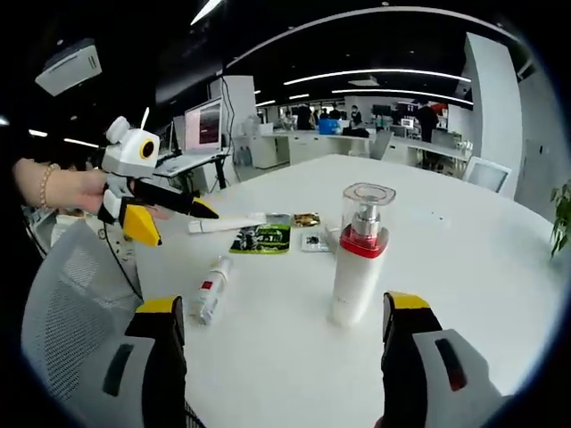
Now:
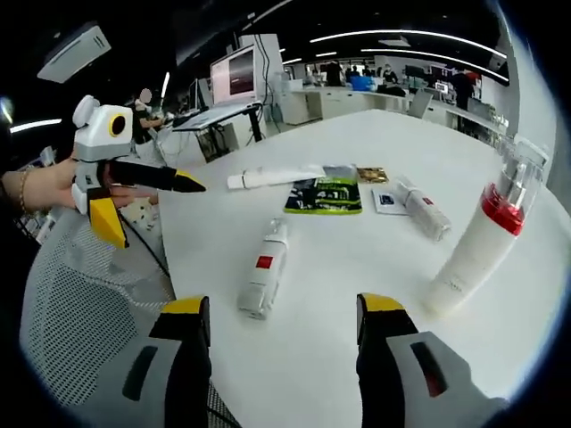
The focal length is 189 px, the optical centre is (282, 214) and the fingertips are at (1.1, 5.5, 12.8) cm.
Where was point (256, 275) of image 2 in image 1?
[200, 293]
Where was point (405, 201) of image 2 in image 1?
[328, 240]
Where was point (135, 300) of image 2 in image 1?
[113, 314]
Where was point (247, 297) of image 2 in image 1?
[193, 306]
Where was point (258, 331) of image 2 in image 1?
[202, 333]
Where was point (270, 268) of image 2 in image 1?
[210, 289]
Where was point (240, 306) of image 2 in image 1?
[190, 312]
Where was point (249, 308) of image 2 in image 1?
[194, 314]
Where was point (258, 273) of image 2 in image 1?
[201, 291]
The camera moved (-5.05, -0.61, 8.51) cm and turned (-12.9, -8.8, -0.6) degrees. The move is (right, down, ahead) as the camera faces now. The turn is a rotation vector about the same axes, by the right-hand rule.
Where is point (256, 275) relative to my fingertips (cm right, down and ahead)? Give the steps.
Match in image 1: (200, 293)
Lens distortion: too large to triangulate
Estimated depth ≈ 17.5 cm
Right of the camera ≈ -2.5 cm
Down from the camera ≈ 5.9 cm
Offset = (right, down, depth) − fingertips = (-2.5, 5.9, 17.5) − (1.1, 5.5, 12.8) = (-3.6, 0.4, 4.7) cm
Would closing now pinch that exact spot? no
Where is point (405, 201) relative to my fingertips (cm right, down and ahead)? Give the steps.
Match in image 1: (328, 240)
Lens distortion: too large to triangulate
Estimated depth ≈ 24.3 cm
Right of the camera ≈ 18.7 cm
Down from the camera ≈ -2.0 cm
Offset = (right, down, depth) − fingertips = (18.7, -2.0, 24.3) − (1.1, 5.5, 12.8) = (17.6, -7.5, 11.5) cm
Would closing now pinch that exact spot? no
